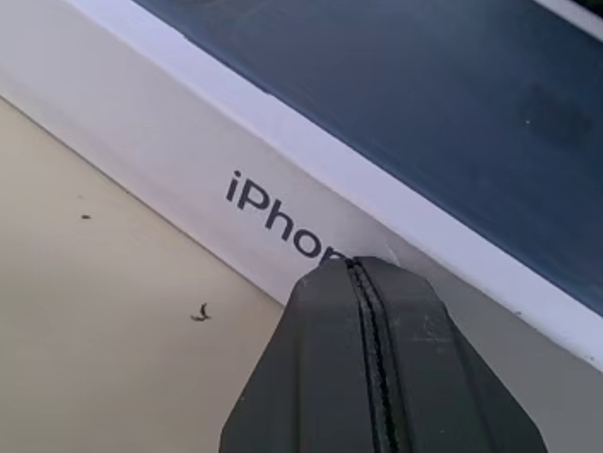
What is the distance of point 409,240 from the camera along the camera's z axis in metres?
0.093

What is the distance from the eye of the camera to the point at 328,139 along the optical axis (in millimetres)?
101

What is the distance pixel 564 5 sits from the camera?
0.493ft

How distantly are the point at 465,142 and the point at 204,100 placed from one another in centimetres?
4.2

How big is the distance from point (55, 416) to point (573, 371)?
0.075m

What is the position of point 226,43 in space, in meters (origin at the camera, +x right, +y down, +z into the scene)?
(-0.012, -0.029, 0.107)

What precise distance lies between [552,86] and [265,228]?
6.3 centimetres

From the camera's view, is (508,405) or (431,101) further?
(431,101)

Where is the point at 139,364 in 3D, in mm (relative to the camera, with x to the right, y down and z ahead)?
(-27, 23, 111)

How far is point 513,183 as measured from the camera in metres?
0.105

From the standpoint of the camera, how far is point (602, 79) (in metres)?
0.137

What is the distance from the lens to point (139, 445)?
102mm

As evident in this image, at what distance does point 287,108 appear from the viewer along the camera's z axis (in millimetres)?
103

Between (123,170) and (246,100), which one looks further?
(123,170)

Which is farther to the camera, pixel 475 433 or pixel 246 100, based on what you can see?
pixel 246 100

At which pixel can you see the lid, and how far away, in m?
[429, 64], 0.121 m

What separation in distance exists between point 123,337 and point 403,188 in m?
0.053

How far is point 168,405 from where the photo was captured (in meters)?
0.108
